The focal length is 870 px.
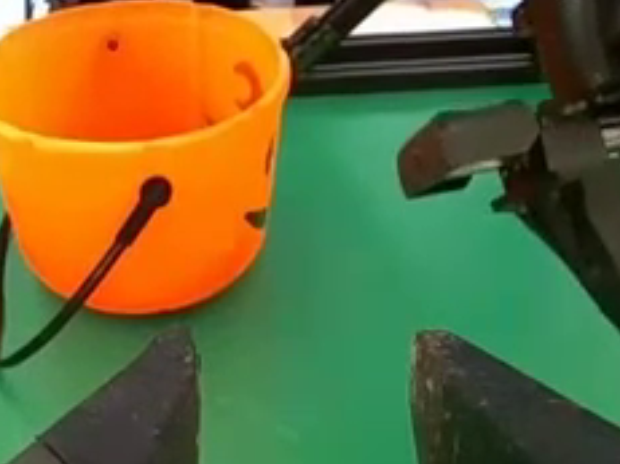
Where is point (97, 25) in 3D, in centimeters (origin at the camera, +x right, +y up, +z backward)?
(-13.4, 13.0, -53.3)

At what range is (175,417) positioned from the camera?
0.083 m

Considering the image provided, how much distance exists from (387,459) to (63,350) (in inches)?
7.43

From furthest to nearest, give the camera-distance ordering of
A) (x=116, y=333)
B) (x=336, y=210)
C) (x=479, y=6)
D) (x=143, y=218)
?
(x=479, y=6) > (x=336, y=210) > (x=116, y=333) > (x=143, y=218)

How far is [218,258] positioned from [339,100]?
265 mm

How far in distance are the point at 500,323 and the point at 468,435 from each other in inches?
17.22

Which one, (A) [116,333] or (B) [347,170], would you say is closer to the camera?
(A) [116,333]

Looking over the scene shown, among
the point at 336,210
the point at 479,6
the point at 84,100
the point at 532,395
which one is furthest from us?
the point at 479,6

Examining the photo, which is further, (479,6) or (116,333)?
(479,6)

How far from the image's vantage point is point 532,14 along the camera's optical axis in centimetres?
34.7

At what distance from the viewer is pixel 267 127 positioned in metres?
0.449

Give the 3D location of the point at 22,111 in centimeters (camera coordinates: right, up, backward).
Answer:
(-17.3, 7.3, -50.5)

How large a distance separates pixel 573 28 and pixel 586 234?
7.5 centimetres

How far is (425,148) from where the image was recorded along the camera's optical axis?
12.32 inches

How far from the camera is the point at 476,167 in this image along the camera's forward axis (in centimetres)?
31.3

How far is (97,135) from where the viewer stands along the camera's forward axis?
561 millimetres

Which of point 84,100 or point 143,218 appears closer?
point 143,218

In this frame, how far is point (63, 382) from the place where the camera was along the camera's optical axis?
46.3cm

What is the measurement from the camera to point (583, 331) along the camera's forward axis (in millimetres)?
512

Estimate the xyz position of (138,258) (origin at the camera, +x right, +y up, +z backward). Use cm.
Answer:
(-9.2, -1.4, -45.5)

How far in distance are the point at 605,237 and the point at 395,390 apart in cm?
18.0

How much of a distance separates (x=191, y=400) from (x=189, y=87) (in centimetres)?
48.7

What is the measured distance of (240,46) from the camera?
1.712 feet
